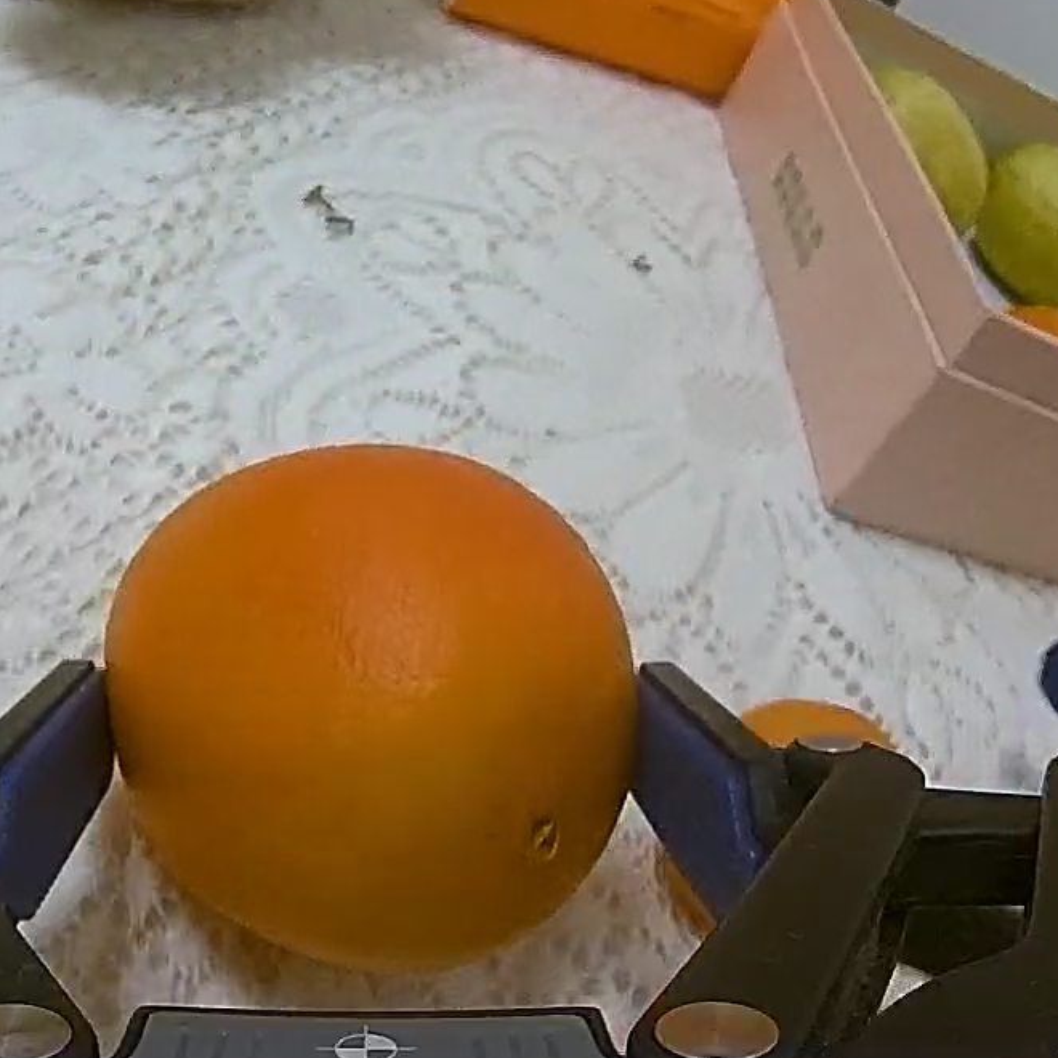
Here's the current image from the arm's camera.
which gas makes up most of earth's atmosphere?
nitrogen

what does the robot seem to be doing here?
picking up or moving a fruit

Ignore everything else; how wide is the large orange at (366, 702)? Give it in millimeters.
Best guess: 59 millimeters.

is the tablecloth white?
yes, the cloth on the table is white with a lacy pattern.

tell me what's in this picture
a gripper with blue pads is holding an orange over a white lacy tablecloth, with a pink box holding some yellow-green fruit off to the right.

